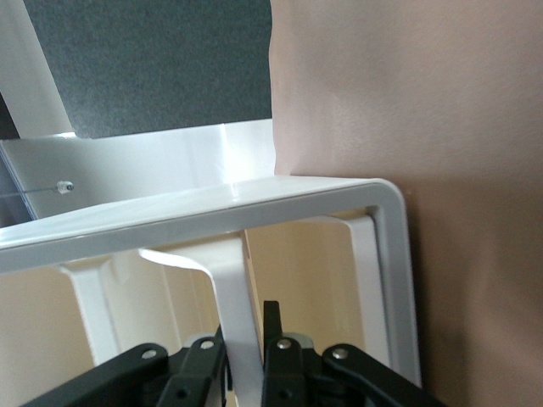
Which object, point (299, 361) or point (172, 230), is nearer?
point (299, 361)

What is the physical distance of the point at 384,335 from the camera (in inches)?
6.80

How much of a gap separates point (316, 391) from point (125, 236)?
99 millimetres

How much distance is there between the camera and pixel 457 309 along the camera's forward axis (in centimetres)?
14.3

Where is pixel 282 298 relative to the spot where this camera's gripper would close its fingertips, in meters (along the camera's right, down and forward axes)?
(0.018, 0.028, 0.157)

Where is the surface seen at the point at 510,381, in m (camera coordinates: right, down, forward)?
(0.085, 0.063, 0.118)

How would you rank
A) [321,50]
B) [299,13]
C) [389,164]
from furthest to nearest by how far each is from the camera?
1. [299,13]
2. [321,50]
3. [389,164]

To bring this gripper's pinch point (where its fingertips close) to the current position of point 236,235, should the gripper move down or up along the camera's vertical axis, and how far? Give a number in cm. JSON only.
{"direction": "up", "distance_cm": 4.9}

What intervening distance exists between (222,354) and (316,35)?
0.874 ft

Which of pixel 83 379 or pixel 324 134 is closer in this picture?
pixel 83 379

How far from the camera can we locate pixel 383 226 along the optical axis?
0.534ft

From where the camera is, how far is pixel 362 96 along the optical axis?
208 mm

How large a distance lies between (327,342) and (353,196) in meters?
0.135

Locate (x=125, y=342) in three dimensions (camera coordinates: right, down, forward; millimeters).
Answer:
(-75, 69, 166)

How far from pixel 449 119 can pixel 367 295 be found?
0.308 feet

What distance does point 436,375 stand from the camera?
0.167 m

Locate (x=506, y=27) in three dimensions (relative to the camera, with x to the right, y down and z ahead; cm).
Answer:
(7.2, -5.5, 10.1)

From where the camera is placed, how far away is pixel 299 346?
0.388 feet

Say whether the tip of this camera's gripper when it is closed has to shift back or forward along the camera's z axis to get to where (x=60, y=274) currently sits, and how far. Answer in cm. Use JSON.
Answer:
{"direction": "forward", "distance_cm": 5.1}

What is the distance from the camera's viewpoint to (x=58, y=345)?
0.207 metres

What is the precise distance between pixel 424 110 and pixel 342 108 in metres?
0.105

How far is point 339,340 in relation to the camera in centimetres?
21.6

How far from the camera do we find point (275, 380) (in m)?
0.091

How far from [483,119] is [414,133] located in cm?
4.4

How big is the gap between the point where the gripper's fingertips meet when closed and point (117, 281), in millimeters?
75

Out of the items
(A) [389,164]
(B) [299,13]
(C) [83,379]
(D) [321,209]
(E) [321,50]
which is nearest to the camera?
(C) [83,379]
